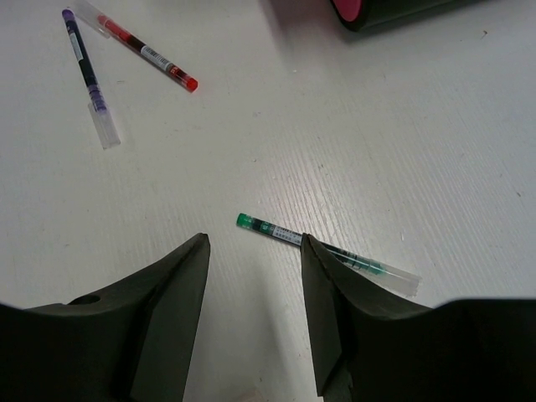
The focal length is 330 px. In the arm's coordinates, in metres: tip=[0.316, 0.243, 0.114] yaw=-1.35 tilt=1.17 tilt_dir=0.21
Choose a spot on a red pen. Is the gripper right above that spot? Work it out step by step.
Red pen: at (95, 18)
Going straight down, the gripper lands at: (257, 265)
Gap right in the picture: about -0.153 m
Gap up in the picture: about 0.224 m
Picture right, in the arm's axes = (cos(yaw), sin(yaw)) = (cos(-1.35), sin(-1.35)) = (0.219, -0.976)
Picture up, in the arm's axes = (-sin(yaw), cos(yaw)) = (0.976, 0.219)
Move = gap right * picture right + gap up * picture up = -0.153 * (0.219, -0.976) + 0.224 * (0.976, 0.219) = (0.185, 0.198) m
Goal = tip + move = (0.316, 0.243) + (0.185, 0.198) = (0.501, 0.441) m
Distance to move = sqrt(0.185^2 + 0.198^2) = 0.271 m
Lined up (within 0.02 m)? 0.271 >= 0.02, so no
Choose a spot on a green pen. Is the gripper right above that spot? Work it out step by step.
Green pen: at (386, 275)
Going straight down, the gripper lands at: (257, 265)
Gap right in the picture: about 0.096 m
Gap up in the picture: about -0.007 m
Picture right, in the arm's axes = (cos(yaw), sin(yaw)) = (cos(-1.35), sin(-1.35)) = (0.219, -0.976)
Picture up, in the arm's axes = (-sin(yaw), cos(yaw)) = (0.976, 0.219)
Move = gap right * picture right + gap up * picture up = 0.096 * (0.219, -0.976) + (-0.007) * (0.976, 0.219) = (0.014, -0.095) m
Goal = tip + move = (0.316, 0.243) + (0.014, -0.095) = (0.330, 0.148) m
Distance to move = sqrt(0.014^2 + (-0.095)^2) = 0.096 m
Lined up (within 0.02 m)? 0.096 >= 0.02, so no
